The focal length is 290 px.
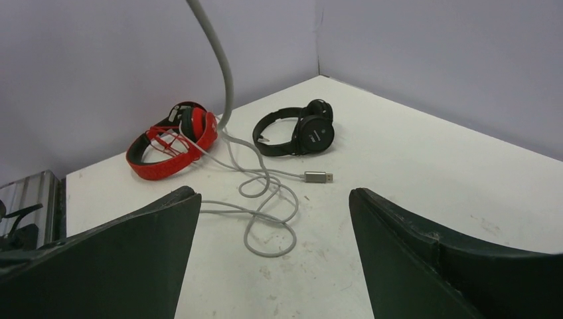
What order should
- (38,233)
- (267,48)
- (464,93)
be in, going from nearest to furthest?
1. (38,233)
2. (464,93)
3. (267,48)

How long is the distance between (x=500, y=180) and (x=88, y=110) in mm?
781

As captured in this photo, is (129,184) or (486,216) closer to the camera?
(486,216)

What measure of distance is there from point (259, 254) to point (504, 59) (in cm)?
49.3

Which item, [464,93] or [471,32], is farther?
[464,93]

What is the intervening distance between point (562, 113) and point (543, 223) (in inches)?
7.43

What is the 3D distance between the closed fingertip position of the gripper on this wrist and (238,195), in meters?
0.343

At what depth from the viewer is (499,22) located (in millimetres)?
447

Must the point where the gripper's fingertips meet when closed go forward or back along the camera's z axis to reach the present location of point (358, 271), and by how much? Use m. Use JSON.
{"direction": "forward", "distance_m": 0.194}

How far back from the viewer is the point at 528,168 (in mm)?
443

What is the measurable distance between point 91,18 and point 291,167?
1.570 ft

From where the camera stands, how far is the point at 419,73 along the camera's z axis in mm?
603

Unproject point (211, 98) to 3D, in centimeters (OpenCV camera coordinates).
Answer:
(-17.8, -15.8, 75.3)

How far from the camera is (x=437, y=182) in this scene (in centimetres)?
44.6

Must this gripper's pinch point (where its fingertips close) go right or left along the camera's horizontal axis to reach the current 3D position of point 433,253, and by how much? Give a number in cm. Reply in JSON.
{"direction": "right", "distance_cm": 4.1}

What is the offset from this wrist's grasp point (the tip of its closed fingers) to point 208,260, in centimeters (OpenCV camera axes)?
(-9.3, 11.7, 23.7)

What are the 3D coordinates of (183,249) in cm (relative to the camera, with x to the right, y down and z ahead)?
(-4.2, 4.0, 12.7)

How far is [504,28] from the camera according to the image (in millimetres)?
445

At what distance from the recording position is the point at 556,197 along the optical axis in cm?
39.1

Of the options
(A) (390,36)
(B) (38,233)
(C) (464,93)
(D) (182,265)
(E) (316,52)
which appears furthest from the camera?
(E) (316,52)

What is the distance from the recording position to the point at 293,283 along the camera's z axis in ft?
1.123

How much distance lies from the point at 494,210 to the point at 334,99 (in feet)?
1.434

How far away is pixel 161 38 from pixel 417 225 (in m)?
0.680

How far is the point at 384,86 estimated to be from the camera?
2.304 ft

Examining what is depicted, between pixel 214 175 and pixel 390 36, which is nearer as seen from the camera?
pixel 214 175

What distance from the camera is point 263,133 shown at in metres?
0.638

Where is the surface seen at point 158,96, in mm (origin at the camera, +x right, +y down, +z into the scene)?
(-286, -147, 679)
